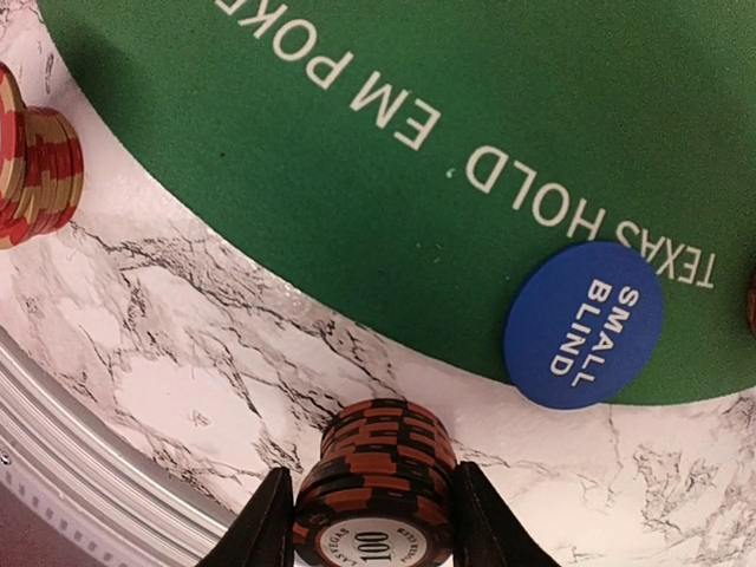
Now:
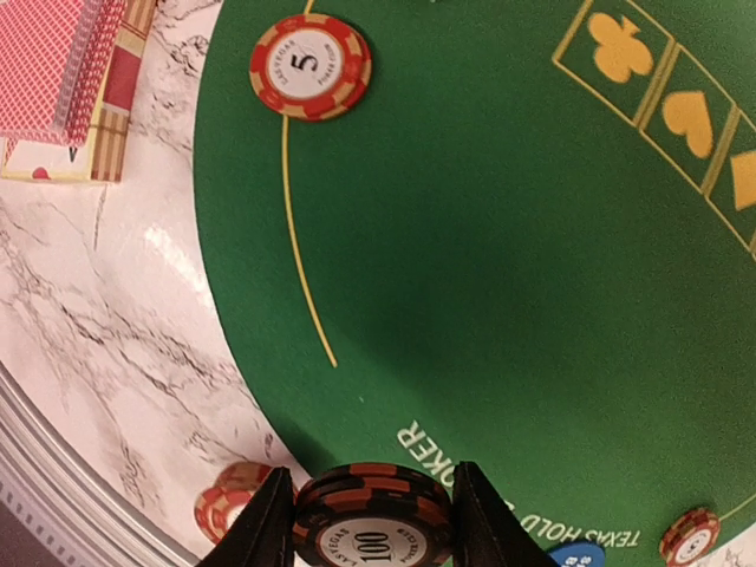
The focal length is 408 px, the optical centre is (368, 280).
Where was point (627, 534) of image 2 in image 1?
[696, 254]
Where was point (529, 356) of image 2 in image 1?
out of view
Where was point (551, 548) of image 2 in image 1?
[551, 254]
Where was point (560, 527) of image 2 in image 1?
[559, 194]
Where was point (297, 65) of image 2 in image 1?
out of view
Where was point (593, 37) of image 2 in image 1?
out of view
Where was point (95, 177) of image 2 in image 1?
out of view
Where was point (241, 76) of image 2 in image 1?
out of view
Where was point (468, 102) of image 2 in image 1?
out of view
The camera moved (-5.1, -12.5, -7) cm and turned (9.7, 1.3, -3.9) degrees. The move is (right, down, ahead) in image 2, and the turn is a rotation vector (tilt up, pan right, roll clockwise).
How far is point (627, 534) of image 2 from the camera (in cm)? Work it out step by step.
Match in image 1: (696, 254)
Lens distortion: too large to triangulate
Depth by eye ≈ 16.2 cm
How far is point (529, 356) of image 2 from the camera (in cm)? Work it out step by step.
Match in image 1: out of view, so can't triangulate
Depth by eye ≈ 14.8 cm
